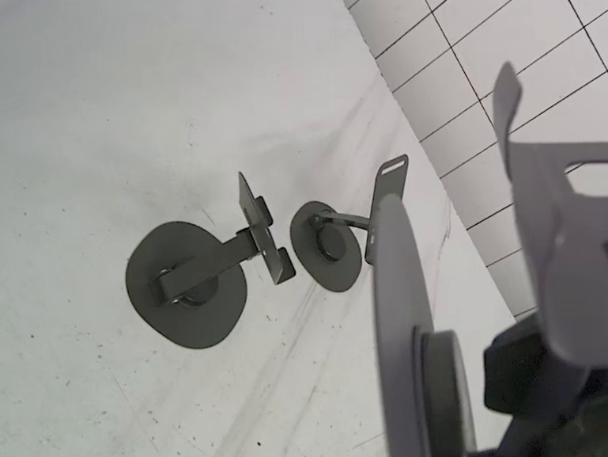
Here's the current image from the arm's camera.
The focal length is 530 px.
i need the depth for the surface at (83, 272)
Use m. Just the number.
0.358
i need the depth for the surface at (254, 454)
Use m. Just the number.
0.380
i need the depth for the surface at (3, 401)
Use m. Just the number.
0.309
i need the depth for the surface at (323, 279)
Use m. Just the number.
0.486
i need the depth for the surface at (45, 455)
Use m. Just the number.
0.310
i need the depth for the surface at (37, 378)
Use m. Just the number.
0.322
